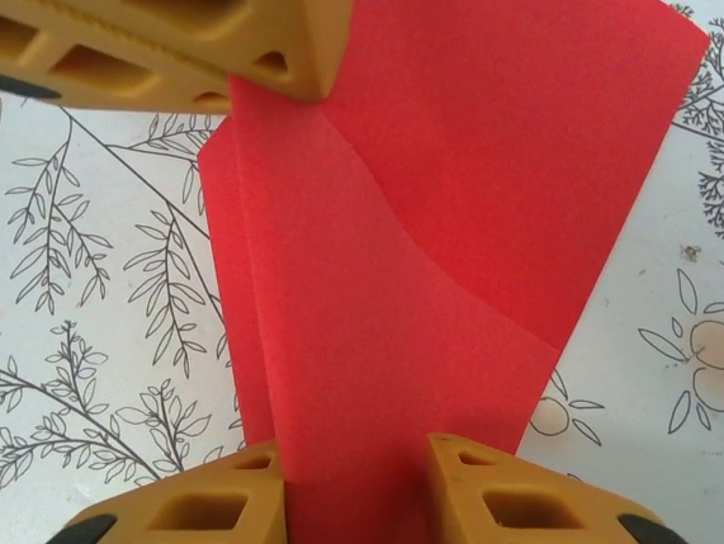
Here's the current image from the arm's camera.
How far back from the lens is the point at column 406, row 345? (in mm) 92mm
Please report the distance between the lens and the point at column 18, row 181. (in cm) 13cm
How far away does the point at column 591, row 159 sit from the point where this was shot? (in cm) 12cm
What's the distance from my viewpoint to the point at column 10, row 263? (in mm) 118mm
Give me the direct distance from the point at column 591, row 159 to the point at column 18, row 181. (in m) 0.14m
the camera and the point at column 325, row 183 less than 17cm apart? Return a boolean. true
